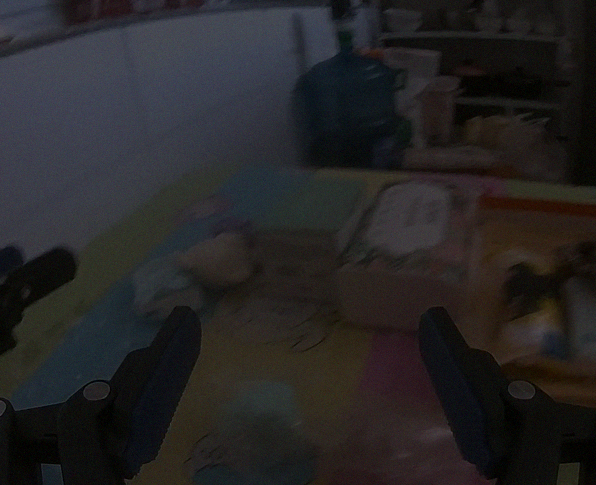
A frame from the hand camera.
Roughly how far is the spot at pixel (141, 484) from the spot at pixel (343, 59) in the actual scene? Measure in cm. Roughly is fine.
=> ~102 centimeters
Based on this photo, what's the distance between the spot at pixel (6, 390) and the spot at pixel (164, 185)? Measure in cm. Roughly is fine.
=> ~41 centimeters
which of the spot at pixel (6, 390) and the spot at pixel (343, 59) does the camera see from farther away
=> the spot at pixel (343, 59)
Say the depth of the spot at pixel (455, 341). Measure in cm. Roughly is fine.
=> ~10 centimeters
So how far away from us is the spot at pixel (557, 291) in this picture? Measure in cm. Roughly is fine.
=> ~22 centimeters
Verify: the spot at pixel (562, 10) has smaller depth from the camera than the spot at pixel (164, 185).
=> no
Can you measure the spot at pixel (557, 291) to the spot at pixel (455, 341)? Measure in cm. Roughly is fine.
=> ~18 centimeters
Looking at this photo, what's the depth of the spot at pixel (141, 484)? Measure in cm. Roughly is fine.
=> ~18 centimeters
